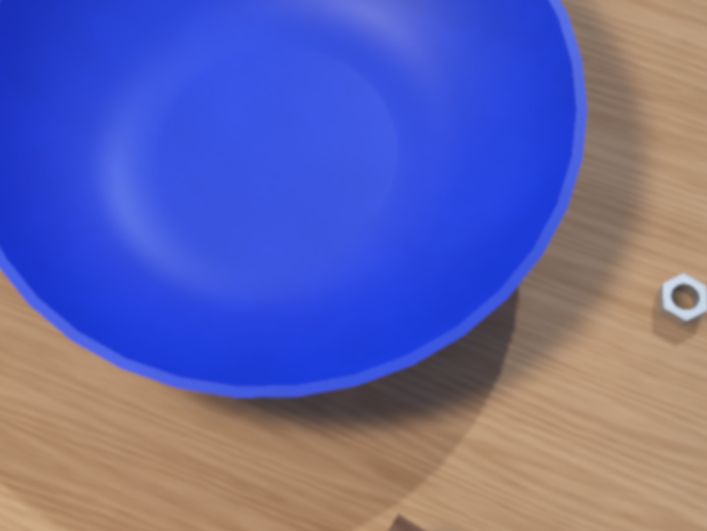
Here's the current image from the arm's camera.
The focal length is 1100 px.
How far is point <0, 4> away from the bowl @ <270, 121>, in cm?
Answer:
9 centimeters
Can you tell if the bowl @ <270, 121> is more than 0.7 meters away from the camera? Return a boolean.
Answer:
false
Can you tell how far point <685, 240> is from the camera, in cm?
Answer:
35 centimeters
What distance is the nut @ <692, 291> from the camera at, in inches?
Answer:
13 inches
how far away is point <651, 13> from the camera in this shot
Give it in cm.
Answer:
38 centimeters
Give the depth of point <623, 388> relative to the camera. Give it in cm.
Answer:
33 centimeters
